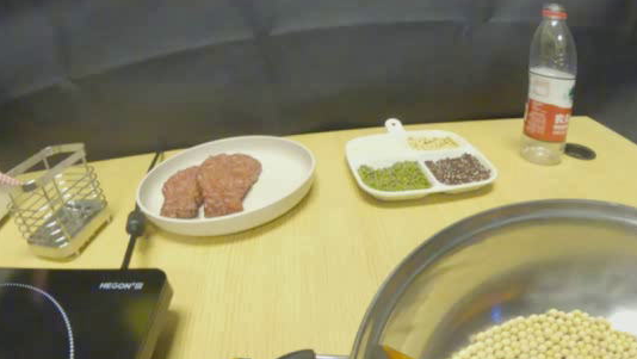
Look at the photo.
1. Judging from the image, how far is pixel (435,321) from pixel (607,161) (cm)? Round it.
Best guess: 46cm.
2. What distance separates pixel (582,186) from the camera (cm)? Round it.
39cm.
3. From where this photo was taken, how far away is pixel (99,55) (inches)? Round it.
That's 20in.
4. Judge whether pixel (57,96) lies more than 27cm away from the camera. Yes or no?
yes
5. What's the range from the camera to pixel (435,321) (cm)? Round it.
Maybe 19cm.
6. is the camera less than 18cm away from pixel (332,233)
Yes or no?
no
